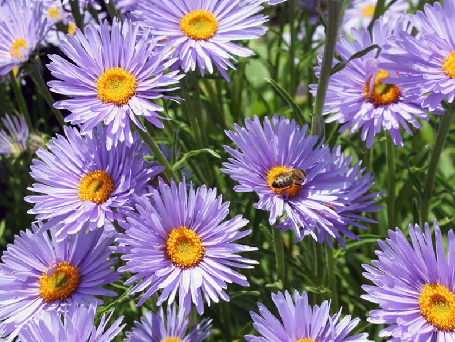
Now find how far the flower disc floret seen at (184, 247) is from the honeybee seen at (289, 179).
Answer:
My estimate is 4.2 cm.
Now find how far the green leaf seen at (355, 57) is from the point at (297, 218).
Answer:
My estimate is 5.7 cm.
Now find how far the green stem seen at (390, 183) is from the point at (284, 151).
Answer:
My estimate is 8.3 cm.
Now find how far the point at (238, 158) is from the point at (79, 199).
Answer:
My estimate is 5.7 cm.
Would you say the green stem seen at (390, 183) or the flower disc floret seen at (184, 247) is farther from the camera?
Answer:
I'd go with the green stem.
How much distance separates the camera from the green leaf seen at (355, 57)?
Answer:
I'd say 29.4 cm.
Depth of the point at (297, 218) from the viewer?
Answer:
Approximately 28.8 cm.
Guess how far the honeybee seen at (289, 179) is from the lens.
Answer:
It's roughly 28.9 cm from the lens.
